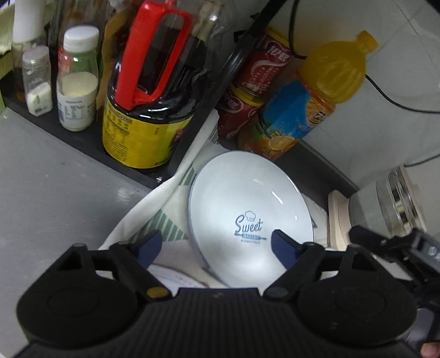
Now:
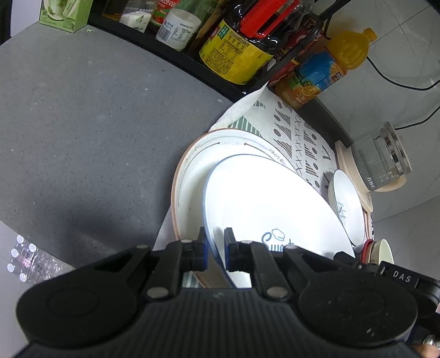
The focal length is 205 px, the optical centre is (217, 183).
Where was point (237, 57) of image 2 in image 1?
[127, 140]
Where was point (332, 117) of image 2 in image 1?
[325, 161]
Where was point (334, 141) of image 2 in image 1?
[328, 192]
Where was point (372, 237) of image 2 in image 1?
hidden
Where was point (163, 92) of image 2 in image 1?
[56, 200]
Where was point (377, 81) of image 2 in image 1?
[384, 107]
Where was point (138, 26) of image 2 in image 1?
[39, 107]
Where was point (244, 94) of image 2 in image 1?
[159, 181]
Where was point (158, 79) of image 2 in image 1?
[55, 180]
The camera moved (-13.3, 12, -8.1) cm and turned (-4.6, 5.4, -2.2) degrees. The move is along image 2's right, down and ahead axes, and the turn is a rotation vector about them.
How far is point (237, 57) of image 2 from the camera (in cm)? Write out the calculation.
In image 1: (127, 140)
Lens distortion: too large to triangulate
Estimated depth ≈ 25.5 cm
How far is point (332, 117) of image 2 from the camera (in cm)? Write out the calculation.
In image 1: (325, 161)
Lens distortion: too large to triangulate
Estimated depth ≈ 51.2 cm
